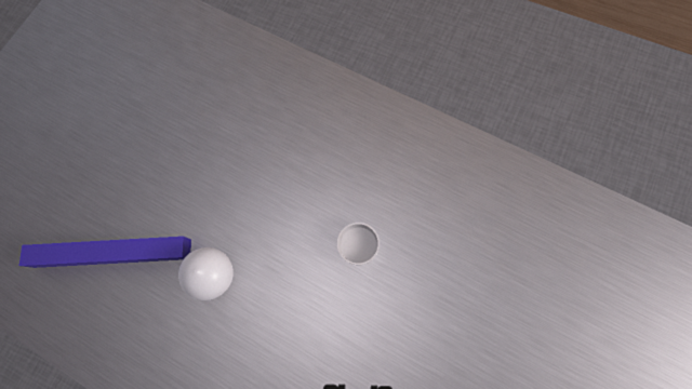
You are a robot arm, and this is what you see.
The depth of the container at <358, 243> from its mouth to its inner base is 10 mm.
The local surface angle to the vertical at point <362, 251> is 90 deg.
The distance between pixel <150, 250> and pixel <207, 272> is 63 mm.
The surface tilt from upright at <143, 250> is 90 deg.
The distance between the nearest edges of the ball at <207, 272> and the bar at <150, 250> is 6 mm.
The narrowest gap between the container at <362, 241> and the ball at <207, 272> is 82 mm.
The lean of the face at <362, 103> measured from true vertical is 90 deg.
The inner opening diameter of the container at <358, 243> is 31 mm.
